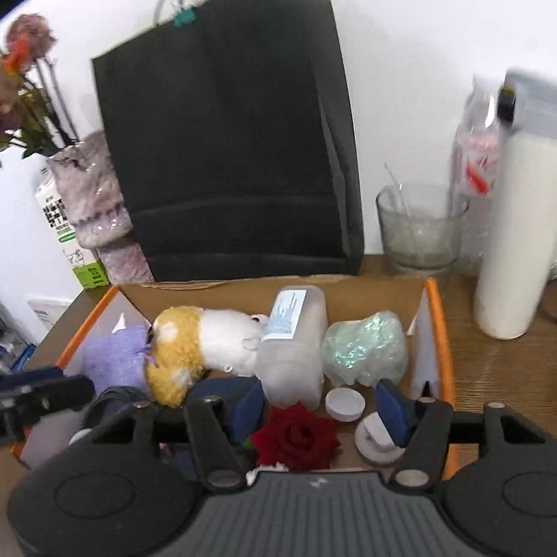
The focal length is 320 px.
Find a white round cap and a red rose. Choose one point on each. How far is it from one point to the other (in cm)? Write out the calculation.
White round cap: at (345, 403), depth ≈ 22.0 cm
Red rose: at (296, 437), depth ≈ 19.3 cm
Offset across the image ≈ 3.7 cm
Depth offset = 22.0 − 19.3 = 2.7 cm
Straight-line distance = √(offset across the image² + depth offset²) = √(3.7² + 2.7²) = 4.6 cm
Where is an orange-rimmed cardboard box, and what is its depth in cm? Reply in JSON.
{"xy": [441, 343], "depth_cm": 19.1}
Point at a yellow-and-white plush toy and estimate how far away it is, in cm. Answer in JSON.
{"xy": [204, 343], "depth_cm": 25.6}
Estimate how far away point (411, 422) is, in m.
0.09
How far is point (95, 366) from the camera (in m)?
0.24
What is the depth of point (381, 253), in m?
0.40
